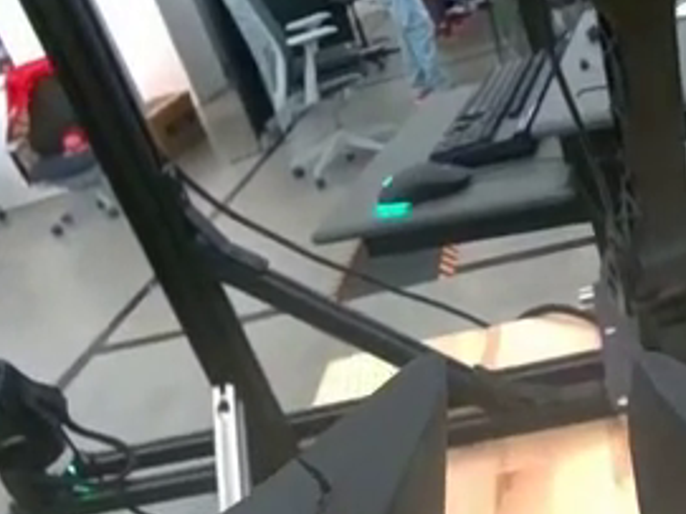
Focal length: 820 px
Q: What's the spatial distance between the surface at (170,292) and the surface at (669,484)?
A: 61.1 cm
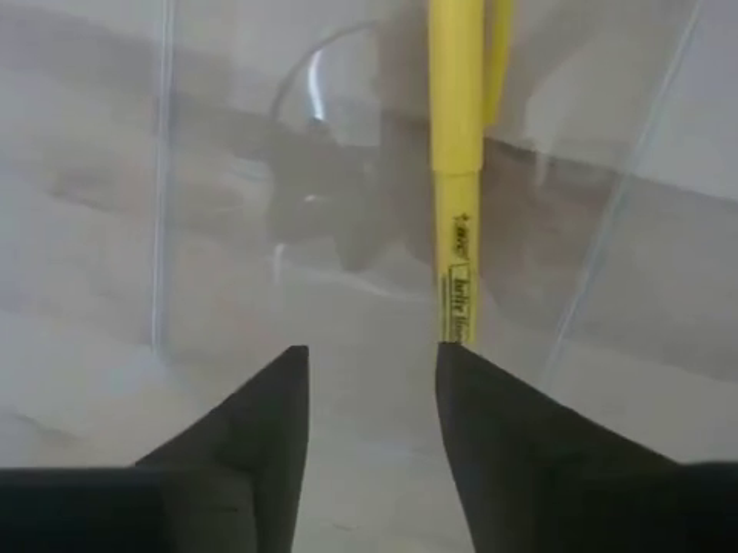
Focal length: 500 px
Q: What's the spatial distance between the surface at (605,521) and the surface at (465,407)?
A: 3.6 cm
